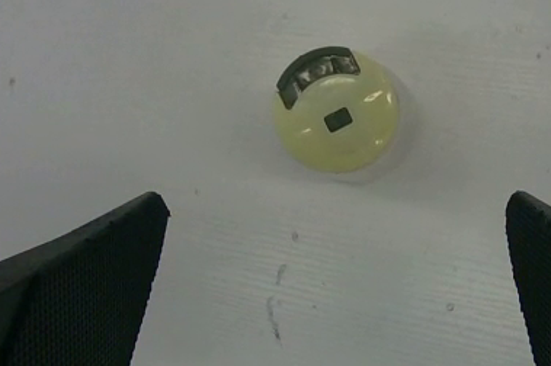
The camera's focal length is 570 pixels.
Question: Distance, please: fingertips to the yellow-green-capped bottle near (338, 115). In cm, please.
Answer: Roughly 6.6 centimeters.

